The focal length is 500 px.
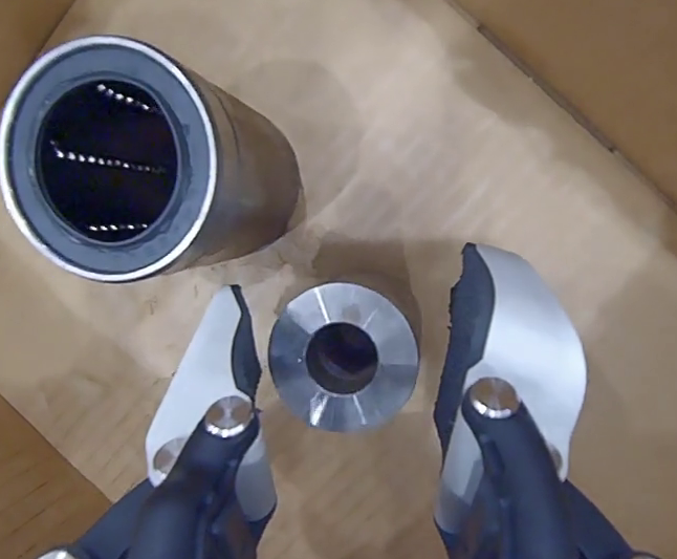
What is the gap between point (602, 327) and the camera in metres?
0.154

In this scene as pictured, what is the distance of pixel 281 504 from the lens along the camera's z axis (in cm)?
18.1

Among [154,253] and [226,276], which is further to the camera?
[226,276]

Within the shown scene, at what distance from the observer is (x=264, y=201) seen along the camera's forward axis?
0.135 metres

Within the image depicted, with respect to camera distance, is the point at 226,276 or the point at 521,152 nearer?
the point at 521,152

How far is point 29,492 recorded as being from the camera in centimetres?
17.5

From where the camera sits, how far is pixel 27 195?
0.362 ft

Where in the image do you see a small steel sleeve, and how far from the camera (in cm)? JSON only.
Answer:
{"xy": [343, 355], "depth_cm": 12.3}

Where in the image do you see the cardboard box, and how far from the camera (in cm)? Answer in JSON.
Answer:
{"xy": [664, 17], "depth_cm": 8.5}

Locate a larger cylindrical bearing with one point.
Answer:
[136,196]

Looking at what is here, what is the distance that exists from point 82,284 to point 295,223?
0.273 feet

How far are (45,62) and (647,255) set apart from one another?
0.547ft

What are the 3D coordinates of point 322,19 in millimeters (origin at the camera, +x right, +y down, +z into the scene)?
(-6, -84, 162)

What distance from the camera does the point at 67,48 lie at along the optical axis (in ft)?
0.337

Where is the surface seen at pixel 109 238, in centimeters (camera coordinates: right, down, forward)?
(-5.0, -0.9, 11.1)

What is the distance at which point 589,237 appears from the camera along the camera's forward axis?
0.152 m

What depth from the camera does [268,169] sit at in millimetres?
136

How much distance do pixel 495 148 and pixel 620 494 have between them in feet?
0.402

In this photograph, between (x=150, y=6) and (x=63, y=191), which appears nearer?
(x=63, y=191)

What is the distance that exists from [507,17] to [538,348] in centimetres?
10.0
